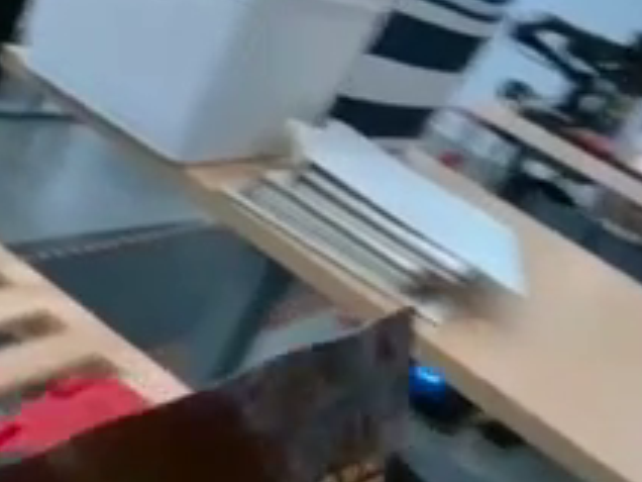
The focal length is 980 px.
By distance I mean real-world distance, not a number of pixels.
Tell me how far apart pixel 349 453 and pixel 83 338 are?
227mm

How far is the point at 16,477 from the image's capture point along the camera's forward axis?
79mm

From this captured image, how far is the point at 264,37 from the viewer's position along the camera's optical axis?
3.590 ft

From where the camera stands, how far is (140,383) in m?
0.313

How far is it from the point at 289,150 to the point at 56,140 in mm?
2093

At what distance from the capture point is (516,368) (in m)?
1.030

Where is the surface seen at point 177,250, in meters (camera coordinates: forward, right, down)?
(2.871, -0.426, 0.026)

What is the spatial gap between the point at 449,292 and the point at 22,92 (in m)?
2.644

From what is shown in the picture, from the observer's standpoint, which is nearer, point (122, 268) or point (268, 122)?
point (268, 122)

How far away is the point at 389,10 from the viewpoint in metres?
1.324

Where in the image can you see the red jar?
(13, 444)

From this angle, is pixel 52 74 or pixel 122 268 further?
pixel 122 268

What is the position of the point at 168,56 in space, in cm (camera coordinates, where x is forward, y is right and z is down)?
(108.3, -17.0, -20.1)

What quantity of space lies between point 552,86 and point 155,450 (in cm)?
274.6

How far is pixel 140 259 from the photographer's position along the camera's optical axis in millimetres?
2696

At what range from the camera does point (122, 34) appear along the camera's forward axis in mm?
1104

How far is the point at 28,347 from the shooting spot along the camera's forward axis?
0.976 ft

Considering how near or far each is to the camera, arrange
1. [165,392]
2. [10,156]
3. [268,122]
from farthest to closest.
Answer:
[10,156]
[268,122]
[165,392]
